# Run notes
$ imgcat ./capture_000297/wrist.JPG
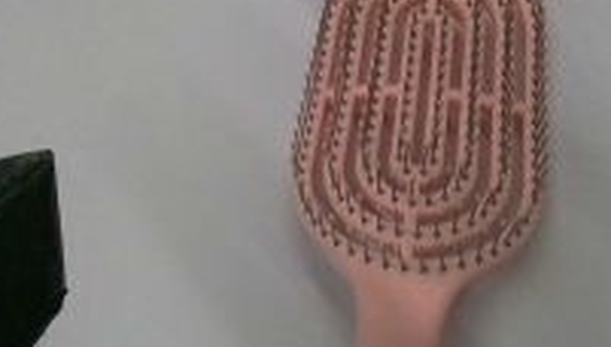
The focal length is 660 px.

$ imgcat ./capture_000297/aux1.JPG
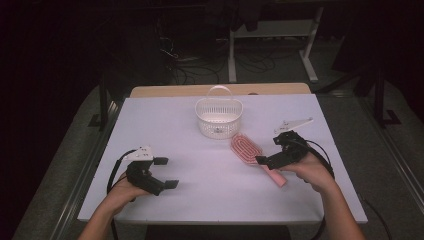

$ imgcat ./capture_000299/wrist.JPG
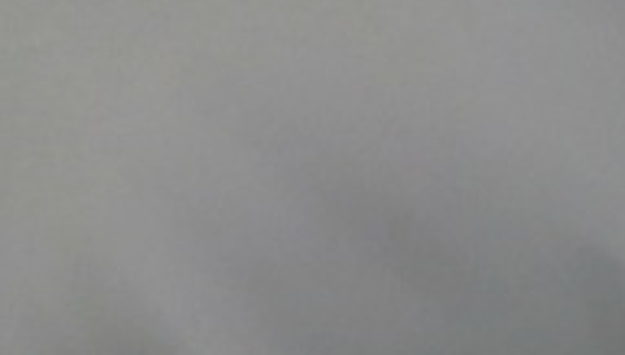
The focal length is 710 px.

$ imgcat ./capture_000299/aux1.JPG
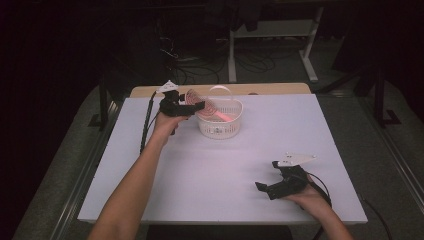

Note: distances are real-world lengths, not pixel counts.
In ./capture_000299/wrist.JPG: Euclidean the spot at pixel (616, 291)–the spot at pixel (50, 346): 105mm
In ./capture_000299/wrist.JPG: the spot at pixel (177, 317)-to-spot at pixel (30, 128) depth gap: 36mm
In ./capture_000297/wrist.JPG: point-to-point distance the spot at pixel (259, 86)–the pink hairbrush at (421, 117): 57mm
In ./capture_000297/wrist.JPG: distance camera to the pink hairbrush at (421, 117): 196mm
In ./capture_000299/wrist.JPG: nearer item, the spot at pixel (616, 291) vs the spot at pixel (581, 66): the spot at pixel (616, 291)
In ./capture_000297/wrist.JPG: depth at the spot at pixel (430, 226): 173mm
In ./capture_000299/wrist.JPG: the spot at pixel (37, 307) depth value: 136mm
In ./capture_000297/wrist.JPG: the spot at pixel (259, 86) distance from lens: 220mm
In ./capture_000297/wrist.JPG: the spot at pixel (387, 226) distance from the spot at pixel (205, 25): 107mm
